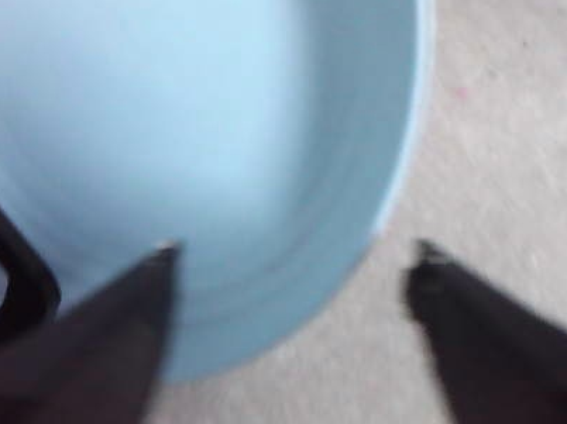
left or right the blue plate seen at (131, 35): Left
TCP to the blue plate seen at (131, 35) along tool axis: 3.6in
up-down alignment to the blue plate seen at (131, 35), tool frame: 1.2in up
